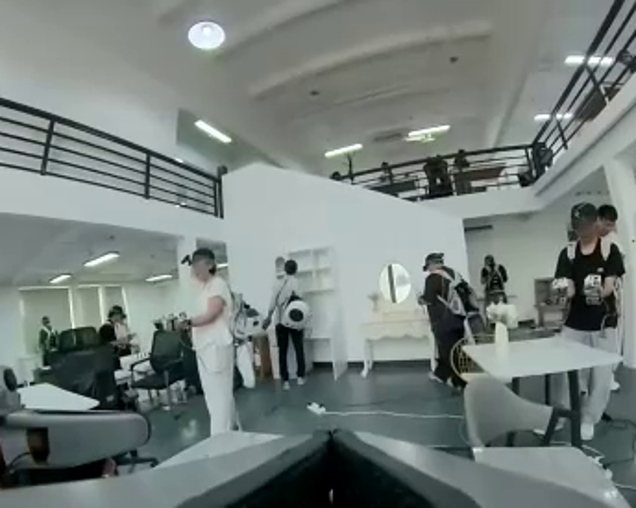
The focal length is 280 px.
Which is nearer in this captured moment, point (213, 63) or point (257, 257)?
point (257, 257)

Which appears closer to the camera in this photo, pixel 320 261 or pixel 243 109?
pixel 320 261

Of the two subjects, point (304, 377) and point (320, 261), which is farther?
point (320, 261)

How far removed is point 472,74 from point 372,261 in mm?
6004

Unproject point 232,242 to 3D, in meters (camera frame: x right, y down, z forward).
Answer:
(-1.601, -0.225, 5.137)

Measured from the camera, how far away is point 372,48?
565.3 cm

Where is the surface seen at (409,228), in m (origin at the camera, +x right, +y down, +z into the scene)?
(1.353, -0.403, 4.040)

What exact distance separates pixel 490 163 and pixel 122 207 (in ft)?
22.74

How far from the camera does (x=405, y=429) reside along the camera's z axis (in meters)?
2.06

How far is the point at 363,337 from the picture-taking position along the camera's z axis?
150.56 inches

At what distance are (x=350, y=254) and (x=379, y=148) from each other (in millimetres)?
6144

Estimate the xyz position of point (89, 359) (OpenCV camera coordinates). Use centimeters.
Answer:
(-170.0, 71.6, 164.8)

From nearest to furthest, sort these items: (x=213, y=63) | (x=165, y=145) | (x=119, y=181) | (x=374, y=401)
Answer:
(x=374, y=401)
(x=119, y=181)
(x=165, y=145)
(x=213, y=63)

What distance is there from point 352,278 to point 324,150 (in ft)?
22.08

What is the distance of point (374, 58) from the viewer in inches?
233.00

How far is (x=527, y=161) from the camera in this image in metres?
5.16

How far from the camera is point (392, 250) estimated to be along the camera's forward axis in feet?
13.37

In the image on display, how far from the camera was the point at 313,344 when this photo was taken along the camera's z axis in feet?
14.39

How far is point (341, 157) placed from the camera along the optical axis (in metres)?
9.48

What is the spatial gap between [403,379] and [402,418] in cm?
105.2

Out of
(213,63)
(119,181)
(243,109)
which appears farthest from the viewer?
(243,109)

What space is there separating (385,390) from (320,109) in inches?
292.97

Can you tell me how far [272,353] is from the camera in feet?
13.23
